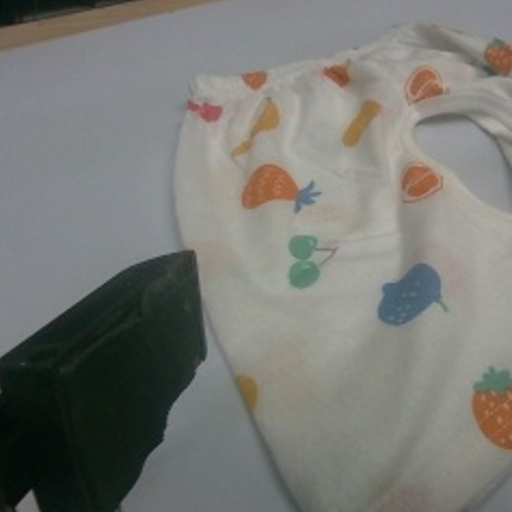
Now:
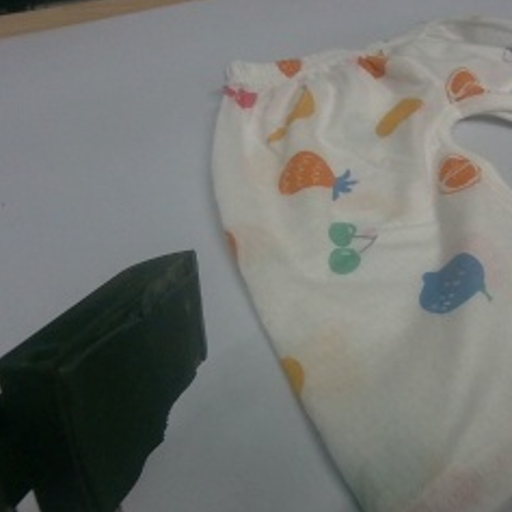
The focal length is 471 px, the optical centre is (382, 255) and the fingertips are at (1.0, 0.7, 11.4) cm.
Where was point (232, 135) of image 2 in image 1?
[196, 149]
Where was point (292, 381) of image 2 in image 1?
[246, 399]
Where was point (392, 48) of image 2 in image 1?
[359, 56]
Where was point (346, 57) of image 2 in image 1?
[312, 68]
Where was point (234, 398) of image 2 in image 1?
[188, 418]
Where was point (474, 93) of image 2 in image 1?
[432, 94]
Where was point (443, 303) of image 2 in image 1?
[400, 315]
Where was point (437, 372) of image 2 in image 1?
[391, 385]
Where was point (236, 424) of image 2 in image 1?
[189, 444]
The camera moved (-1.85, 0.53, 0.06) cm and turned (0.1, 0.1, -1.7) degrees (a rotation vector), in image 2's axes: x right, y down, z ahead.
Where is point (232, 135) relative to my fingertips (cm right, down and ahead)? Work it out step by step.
Match in image 1: (196, 149)
Lens distortion: small
With the camera's turn undone = (196, 149) rotated by (-0.1, -0.1, 1.7) degrees = (198, 144)
Parallax in x = 198 - 232 = -34 px
Pixels from centre = 198 - 382 = -184 px
Depth = (focal length * move right - pixels from centre * move ahead) / parallax = (471 * (-1.85) - (-184) * 0.06) / (-34) = (-871.35 - (-11.04)) / (-34) = -860.31 / (-34) = 25.3 cm
Right of the camera = (x - centre x) * depth / focal length = (232 - 382) * 25.3 / 471 = -8.1 cm
Down from the camera = (y - centre y) * depth / focal length = (135 - 255) * 25.3 / 471 = -6.4 cm
From the fingertips = (right, down, depth) - fingertips = (-8.1, -6.4, 25.3) - (1.0, 0.7, 11.4) = (-9.1, -7.1, 13.9) cm
Between the fingers? no
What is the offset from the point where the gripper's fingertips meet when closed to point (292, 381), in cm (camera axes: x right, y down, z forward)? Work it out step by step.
Match in image 1: (246, 399)
Lens distortion: small
With the camera's turn undone = (246, 399) rotated by (-0.1, -0.1, 1.7) degrees = (241, 396)
Parallax in x = 241 - 292 = -51 px
Pixels from centre = 241 - 382 = -141 px
Depth = (focal length * move right - pixels from centre * move ahead) / parallax = (471 * (-1.85) - (-141) * 0.06) / (-51) = (-871.35 - (-8.46)) / (-51) = -862.89 / (-51) = 16.9 cm
Right of the camera = (x - centre x) * depth / focal length = (292 - 382) * 16.9 / 471 = -3.2 cm
Down from the camera = (y - centre y) * depth / focal length = (381 - 255) * 16.9 / 471 = 4.5 cm
From the fingertips = (right, down, depth) - fingertips = (-3.2, 4.5, 16.9) - (1.0, 0.7, 11.4) = (-4.2, 3.8, 5.5) cm
Between the fingers? no
